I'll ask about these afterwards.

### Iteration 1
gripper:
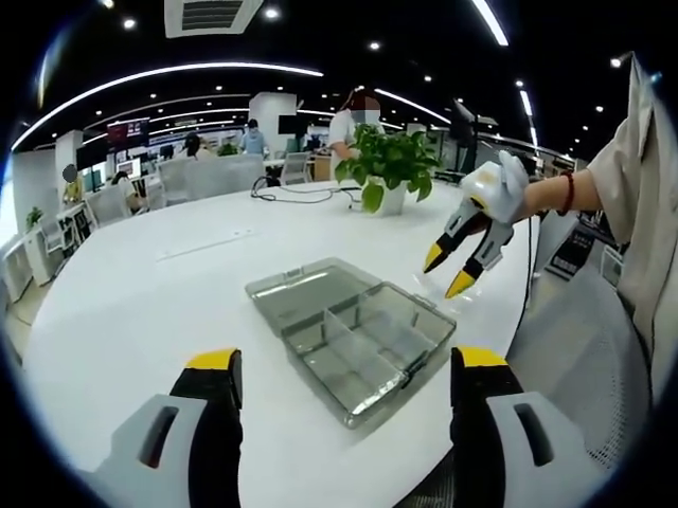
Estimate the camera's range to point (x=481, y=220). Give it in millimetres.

approx. 269mm

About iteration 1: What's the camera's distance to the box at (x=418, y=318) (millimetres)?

approx. 264mm

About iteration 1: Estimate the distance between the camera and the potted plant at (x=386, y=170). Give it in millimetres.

approx. 653mm


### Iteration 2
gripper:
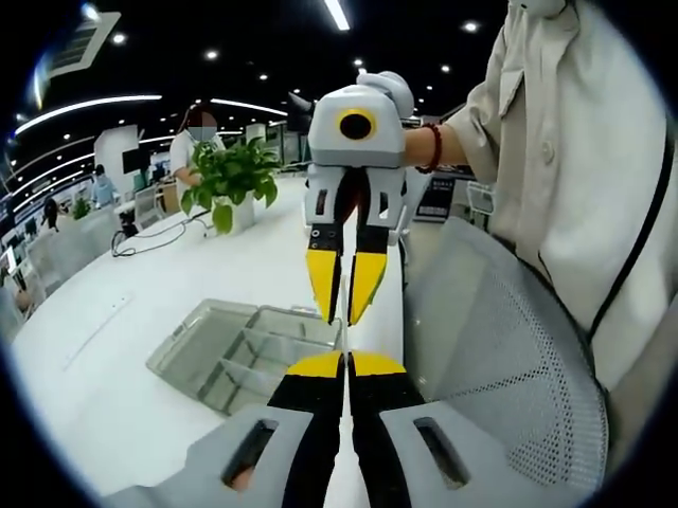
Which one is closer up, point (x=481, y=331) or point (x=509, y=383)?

point (x=509, y=383)

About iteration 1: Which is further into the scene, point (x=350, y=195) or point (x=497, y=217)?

point (x=350, y=195)

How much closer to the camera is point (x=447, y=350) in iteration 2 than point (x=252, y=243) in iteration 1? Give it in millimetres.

270mm

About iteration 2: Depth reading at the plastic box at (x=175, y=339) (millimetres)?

approx. 233mm

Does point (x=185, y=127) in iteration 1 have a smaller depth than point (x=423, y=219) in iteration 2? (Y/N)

N

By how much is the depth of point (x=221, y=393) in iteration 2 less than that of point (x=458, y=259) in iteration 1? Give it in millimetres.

290mm

